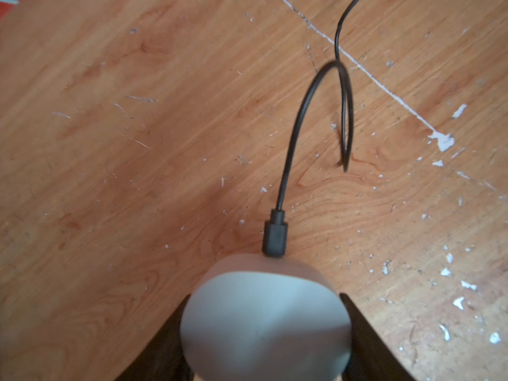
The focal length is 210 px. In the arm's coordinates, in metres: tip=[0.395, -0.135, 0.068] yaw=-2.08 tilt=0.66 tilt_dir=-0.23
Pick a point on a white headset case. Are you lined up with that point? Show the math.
White headset case: at (264, 330)
Going straight down, the gripper lands at: (266, 305)
Error right in the image ≈ 0.005 m
Error up in the image ≈ 0.003 m
Image right, in the arm's axes = (cos(yaw), sin(yaw)) = (cos(-2.08), sin(-2.08)) = (-0.487, -0.873)
Image up, in the arm's axes = (-sin(yaw), cos(yaw)) = (0.873, -0.487)
Move = error right * image right + error up * image up = 0.005 * (-0.487, -0.873) + 0.003 * (0.873, -0.487) = (0.000, -0.006) m
New position = tip + move = (0.395, -0.135) + (0.000, -0.006) = (0.395, -0.141) m
Length of the move = sqrt(0.000^2 + (-0.006)^2) = 0.006 m
Lined up (within 0.02 m)? 0.006 < 0.02, so yes
